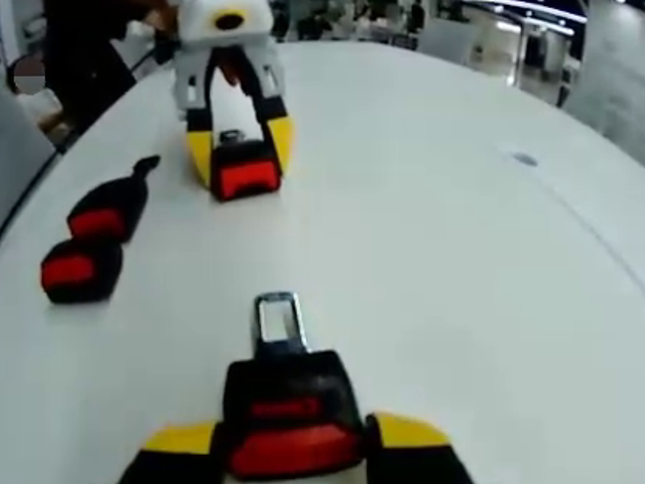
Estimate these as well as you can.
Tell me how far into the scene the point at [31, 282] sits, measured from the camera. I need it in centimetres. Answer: 17.3 cm
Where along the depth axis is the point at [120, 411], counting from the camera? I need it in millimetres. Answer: 114 mm
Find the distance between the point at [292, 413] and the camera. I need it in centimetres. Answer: 9.9 cm
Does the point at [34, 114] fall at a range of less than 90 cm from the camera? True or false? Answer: false
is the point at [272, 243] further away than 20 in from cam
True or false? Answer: false
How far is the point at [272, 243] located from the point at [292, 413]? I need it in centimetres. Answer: 12.5 cm
